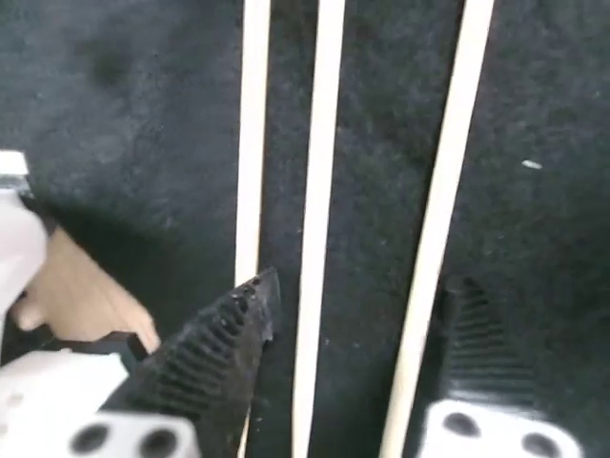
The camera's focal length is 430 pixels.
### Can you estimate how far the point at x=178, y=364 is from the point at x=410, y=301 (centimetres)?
~6.5 centimetres

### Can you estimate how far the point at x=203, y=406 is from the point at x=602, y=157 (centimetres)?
~11.3 centimetres

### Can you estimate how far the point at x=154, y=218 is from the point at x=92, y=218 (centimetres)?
~1.8 centimetres

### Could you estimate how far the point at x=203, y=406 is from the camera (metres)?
~0.084 metres

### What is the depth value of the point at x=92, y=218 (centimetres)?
~12.4 centimetres

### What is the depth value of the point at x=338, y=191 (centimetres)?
~11.8 centimetres

